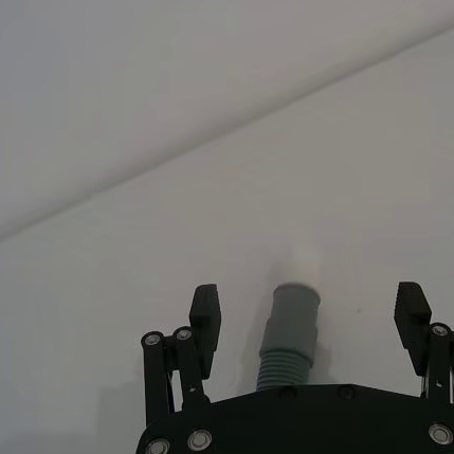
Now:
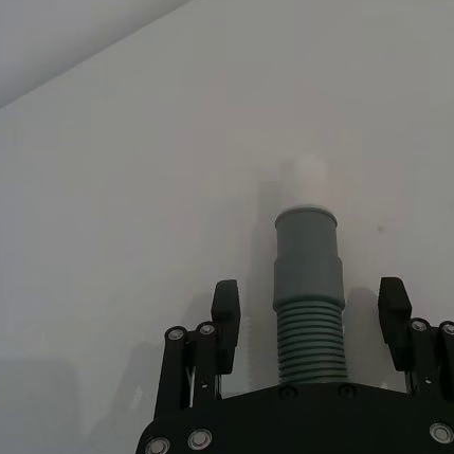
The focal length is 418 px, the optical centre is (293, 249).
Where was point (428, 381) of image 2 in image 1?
on the gripper
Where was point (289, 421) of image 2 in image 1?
on the gripper
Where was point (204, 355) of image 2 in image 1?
on the gripper
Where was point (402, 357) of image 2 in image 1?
on the gripper
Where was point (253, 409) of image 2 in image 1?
on the gripper
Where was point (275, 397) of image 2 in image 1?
on the gripper
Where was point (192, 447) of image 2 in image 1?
on the gripper
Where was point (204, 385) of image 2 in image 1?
on the gripper
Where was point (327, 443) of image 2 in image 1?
on the gripper
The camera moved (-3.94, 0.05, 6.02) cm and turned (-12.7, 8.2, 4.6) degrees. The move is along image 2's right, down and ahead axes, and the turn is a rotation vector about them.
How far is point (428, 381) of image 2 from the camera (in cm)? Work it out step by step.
Same point in image 1: it moves with the camera, so can't triangulate
Estimated depth ≈ 11.9 cm
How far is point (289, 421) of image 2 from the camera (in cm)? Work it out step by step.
Same point in image 1: it moves with the camera, so can't triangulate
Estimated depth ≈ 9.4 cm
